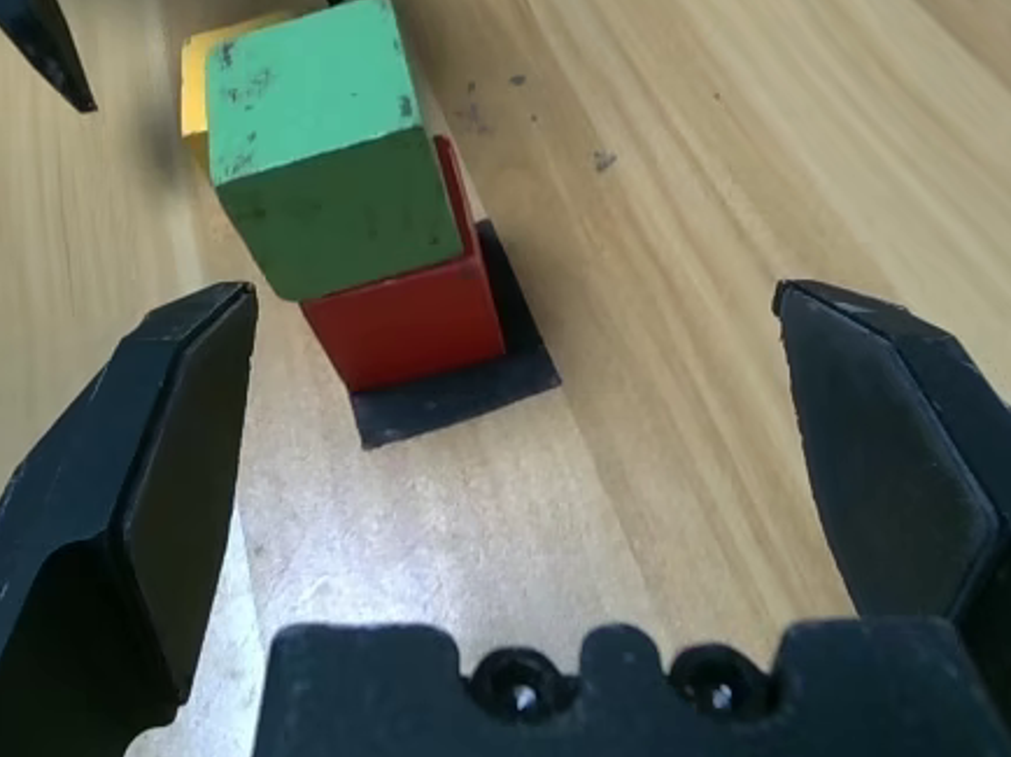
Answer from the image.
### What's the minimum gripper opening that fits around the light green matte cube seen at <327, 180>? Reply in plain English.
A grasp on the light green matte cube seen at <327, 180> requires a jaw opening of about 3.9 cm.

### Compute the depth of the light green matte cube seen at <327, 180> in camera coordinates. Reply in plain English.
From the lens, the light green matte cube seen at <327, 180> is about 17.1 cm away.

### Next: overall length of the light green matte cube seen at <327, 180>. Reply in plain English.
Tip to tip, the light green matte cube seen at <327, 180> measures about 5.5 cm.

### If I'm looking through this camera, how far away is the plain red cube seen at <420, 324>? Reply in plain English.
Looking through the camera, the plain red cube seen at <420, 324> is about 20.8 cm away.

